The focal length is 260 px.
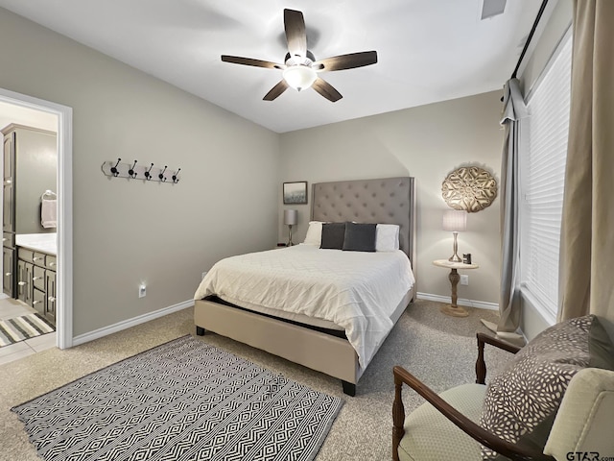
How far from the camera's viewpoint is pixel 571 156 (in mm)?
1120

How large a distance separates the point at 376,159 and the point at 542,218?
2235 millimetres

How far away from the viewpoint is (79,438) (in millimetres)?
1407

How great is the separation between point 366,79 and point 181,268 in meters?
3.17

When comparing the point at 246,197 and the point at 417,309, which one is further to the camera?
the point at 246,197

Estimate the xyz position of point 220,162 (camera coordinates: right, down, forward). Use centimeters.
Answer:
(-124, -97, 376)

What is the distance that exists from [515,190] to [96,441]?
3638 mm

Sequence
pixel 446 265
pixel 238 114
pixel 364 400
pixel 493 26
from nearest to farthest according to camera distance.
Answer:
pixel 364 400 → pixel 493 26 → pixel 446 265 → pixel 238 114

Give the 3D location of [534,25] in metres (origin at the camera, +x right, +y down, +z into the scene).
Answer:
(1.80, -1.62, 2.07)

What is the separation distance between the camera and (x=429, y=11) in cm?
197

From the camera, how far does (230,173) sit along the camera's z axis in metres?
3.94

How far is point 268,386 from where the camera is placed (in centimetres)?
184

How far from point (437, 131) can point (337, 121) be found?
5.03 feet

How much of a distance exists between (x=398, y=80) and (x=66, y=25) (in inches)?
123

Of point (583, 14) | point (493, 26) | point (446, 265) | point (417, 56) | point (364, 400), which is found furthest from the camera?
point (446, 265)

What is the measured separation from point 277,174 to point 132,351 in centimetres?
352

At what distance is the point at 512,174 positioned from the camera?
2535 millimetres

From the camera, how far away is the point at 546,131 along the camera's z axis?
212 cm

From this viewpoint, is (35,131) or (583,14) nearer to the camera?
(583,14)

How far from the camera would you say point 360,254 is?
312 centimetres

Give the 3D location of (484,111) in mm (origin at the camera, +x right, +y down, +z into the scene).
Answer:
(2228, -1491, 3297)

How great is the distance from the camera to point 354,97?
11.2 feet

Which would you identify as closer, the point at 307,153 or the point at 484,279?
the point at 484,279
